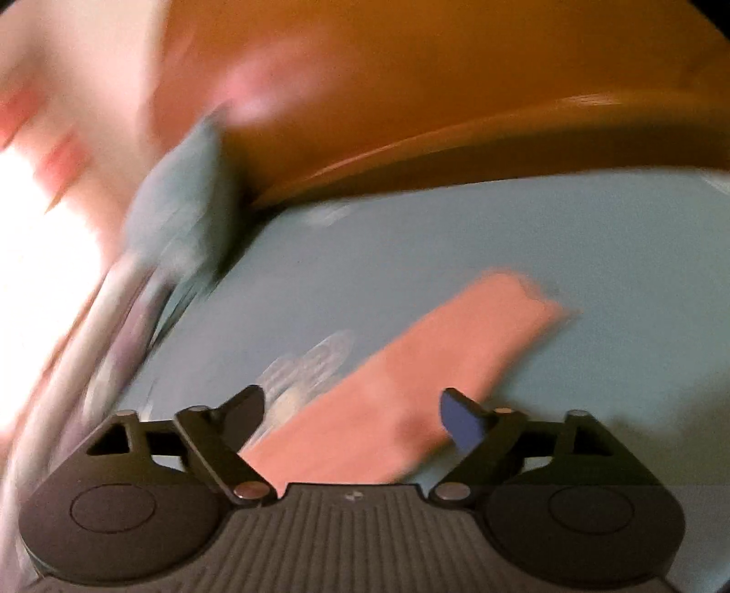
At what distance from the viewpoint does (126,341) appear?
72.3 cm

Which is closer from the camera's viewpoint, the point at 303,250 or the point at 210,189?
the point at 303,250

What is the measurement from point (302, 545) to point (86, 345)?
93.9 centimetres

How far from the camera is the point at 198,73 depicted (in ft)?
1.706

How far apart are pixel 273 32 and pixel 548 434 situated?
51.9cm

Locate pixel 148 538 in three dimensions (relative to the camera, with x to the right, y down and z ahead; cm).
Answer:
(-3.3, 3.6, 3.9)

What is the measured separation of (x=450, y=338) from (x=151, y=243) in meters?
0.745

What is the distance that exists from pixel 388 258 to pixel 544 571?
0.329m

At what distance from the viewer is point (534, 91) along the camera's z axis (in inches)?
8.28

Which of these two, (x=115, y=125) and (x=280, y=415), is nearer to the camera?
(x=280, y=415)

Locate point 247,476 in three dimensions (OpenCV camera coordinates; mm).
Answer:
(-22, 34, 63)

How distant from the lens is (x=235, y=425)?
0.108 meters

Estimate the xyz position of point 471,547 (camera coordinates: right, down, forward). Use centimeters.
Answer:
(1.9, 3.7, 4.2)

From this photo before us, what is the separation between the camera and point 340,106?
37.5cm

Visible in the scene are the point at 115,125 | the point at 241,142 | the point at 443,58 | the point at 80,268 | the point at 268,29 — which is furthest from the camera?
the point at 80,268

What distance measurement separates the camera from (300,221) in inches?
23.97

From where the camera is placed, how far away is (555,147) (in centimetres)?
23.2

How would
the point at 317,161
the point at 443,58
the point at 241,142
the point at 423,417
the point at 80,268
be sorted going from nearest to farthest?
the point at 423,417, the point at 443,58, the point at 317,161, the point at 241,142, the point at 80,268

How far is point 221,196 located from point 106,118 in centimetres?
174.2

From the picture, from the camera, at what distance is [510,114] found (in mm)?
243

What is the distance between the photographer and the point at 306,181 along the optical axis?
1.757 ft

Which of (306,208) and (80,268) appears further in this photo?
(80,268)

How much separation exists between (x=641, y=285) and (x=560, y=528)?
19.0cm
